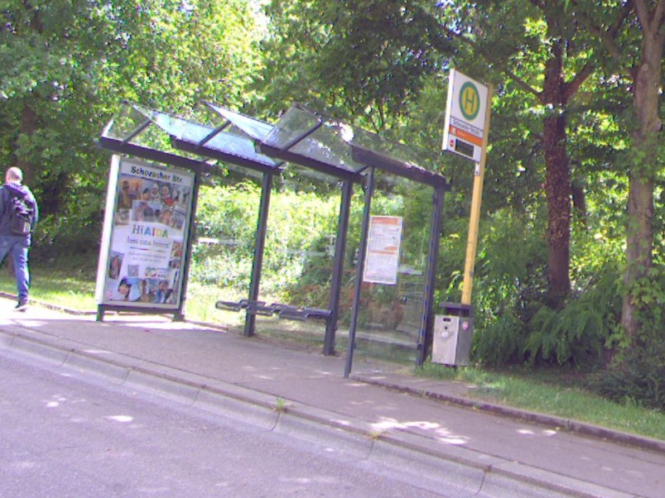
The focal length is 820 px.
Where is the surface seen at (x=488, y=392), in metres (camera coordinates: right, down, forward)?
(1.63, 1.45, 8.38)

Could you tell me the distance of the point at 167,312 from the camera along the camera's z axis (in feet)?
42.1

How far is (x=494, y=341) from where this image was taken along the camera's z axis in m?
11.5

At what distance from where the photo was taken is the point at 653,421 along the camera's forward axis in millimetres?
7558

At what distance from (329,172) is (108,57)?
291 inches

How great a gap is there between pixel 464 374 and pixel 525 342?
279 cm

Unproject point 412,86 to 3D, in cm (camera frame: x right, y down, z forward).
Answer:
(134, -256, 1341)

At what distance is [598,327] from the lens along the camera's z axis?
11061 millimetres

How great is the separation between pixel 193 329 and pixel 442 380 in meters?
4.33

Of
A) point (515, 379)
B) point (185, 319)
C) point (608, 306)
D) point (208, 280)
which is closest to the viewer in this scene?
point (515, 379)

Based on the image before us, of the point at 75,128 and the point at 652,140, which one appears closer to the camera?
the point at 652,140

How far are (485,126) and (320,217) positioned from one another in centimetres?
1095

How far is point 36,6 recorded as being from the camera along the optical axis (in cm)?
1631

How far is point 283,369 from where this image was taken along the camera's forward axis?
30.0 ft

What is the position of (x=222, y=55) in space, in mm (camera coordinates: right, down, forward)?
(-2797, -4965, 23022)

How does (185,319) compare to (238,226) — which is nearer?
(185,319)

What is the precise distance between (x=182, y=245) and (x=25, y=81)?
400 centimetres

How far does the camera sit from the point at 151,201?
12512 mm

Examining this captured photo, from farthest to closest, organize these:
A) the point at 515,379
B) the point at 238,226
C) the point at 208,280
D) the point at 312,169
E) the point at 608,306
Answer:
the point at 238,226 > the point at 208,280 > the point at 608,306 > the point at 312,169 > the point at 515,379

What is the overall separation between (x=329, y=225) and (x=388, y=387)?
983 cm

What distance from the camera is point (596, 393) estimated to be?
9.92m

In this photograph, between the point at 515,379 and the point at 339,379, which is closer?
the point at 339,379

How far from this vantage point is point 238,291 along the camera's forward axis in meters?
17.7
